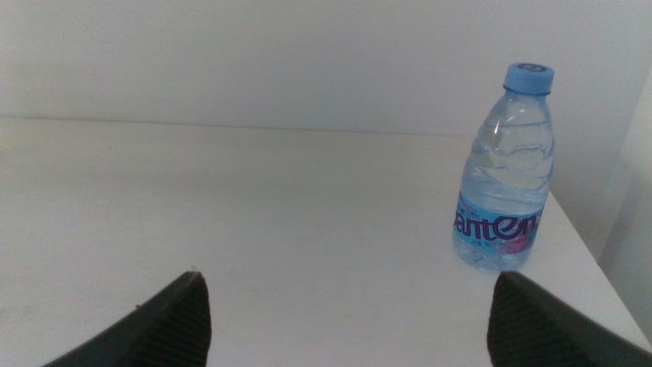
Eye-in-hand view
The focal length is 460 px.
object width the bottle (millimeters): 62
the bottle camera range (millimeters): 345
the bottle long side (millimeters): 165
